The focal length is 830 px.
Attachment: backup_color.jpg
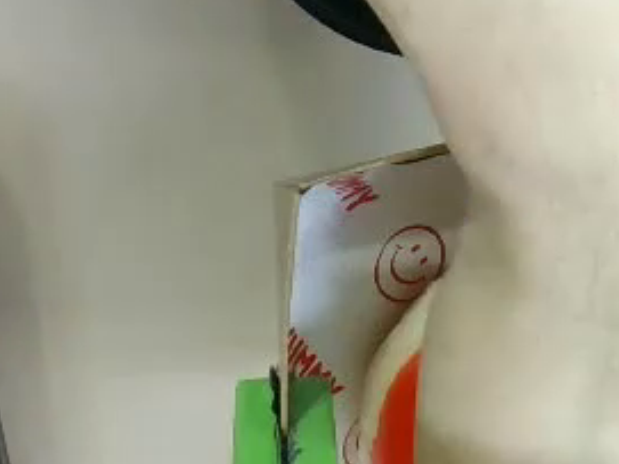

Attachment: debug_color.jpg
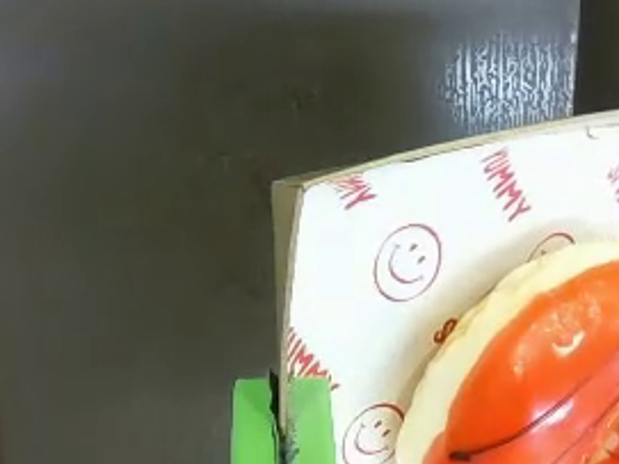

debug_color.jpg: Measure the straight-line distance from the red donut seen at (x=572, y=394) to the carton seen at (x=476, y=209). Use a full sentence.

The red donut seen at (x=572, y=394) and the carton seen at (x=476, y=209) sit about 43mm from each other.

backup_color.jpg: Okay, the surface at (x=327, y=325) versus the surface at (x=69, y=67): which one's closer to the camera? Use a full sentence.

Between the surface at (x=69, y=67) and the surface at (x=327, y=325), the nearer to the camera turns out to be the surface at (x=327, y=325).

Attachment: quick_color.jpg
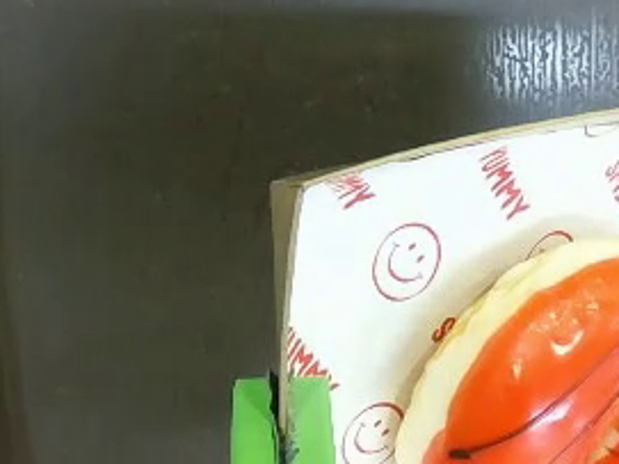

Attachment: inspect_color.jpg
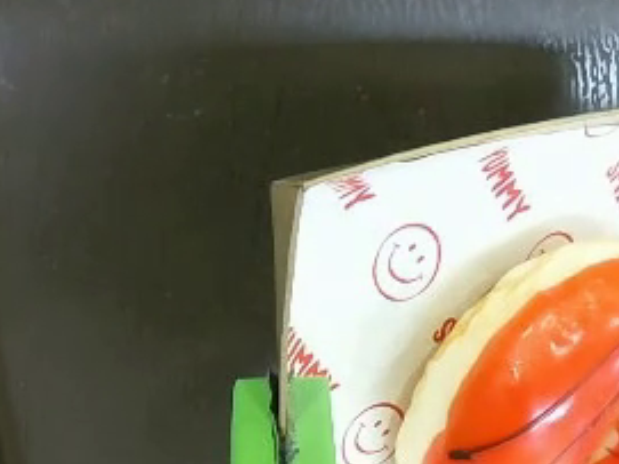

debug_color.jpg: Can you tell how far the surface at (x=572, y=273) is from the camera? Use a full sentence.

Judging by eye, the surface at (x=572, y=273) is 163mm from the camera.

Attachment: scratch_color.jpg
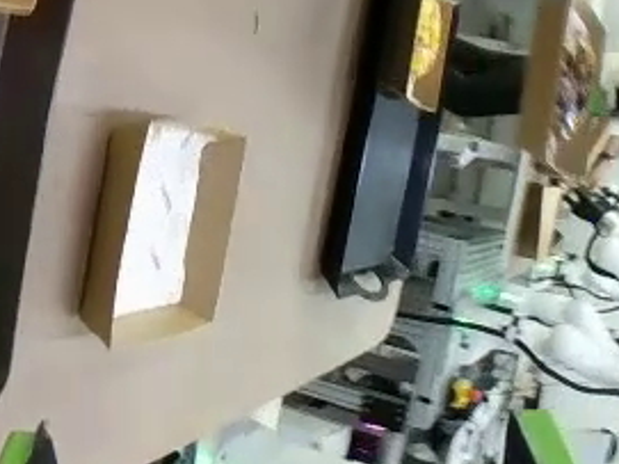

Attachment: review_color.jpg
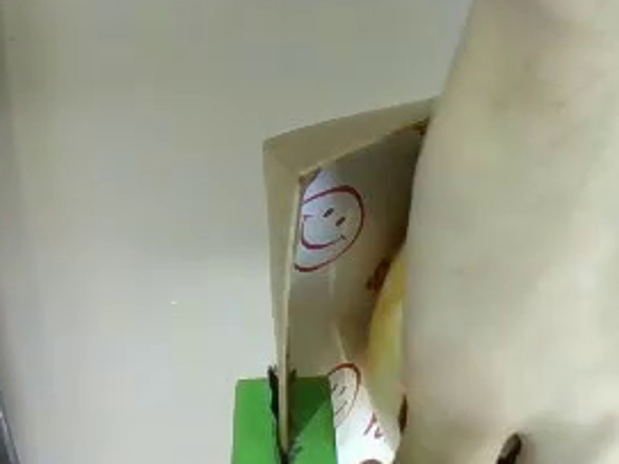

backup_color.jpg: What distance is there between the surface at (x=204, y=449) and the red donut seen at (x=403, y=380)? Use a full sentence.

Between the surface at (x=204, y=449) and the red donut seen at (x=403, y=380), the distance is 221mm.

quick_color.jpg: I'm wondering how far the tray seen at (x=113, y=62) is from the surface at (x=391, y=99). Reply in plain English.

Straight-line distance, the surface at (x=391, y=99) to the tray seen at (x=113, y=62): 96mm.

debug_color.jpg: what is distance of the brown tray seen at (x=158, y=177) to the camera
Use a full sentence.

The distance between the lens and the brown tray seen at (x=158, y=177) is 323mm.

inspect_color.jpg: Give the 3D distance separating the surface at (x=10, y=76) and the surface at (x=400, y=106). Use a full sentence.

Between the surface at (x=10, y=76) and the surface at (x=400, y=106), the distance is 117mm.

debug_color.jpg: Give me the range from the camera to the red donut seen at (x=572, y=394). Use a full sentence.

The camera sees the red donut seen at (x=572, y=394) at a depth of 160mm.

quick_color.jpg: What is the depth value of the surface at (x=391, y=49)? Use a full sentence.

The z-distance from the camera to the surface at (x=391, y=49) is 275mm.

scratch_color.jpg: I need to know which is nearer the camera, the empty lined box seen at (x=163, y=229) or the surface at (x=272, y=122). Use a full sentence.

Checking the empty lined box seen at (x=163, y=229) against the surface at (x=272, y=122), the one with less depth is the empty lined box seen at (x=163, y=229).

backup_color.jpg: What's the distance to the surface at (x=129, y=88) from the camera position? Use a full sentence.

In camera coordinates, the surface at (x=129, y=88) has a depth of 322mm.

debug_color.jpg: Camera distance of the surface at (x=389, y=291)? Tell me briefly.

The surface at (x=389, y=291) lies at roughly 163mm from the camera.

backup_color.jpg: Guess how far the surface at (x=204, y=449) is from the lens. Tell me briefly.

The camera depth at the surface at (x=204, y=449) is 366mm.

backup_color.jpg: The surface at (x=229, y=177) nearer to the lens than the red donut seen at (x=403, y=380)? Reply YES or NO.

NO

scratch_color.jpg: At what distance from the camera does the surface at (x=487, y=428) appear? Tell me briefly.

The depth of the surface at (x=487, y=428) is 2996mm.

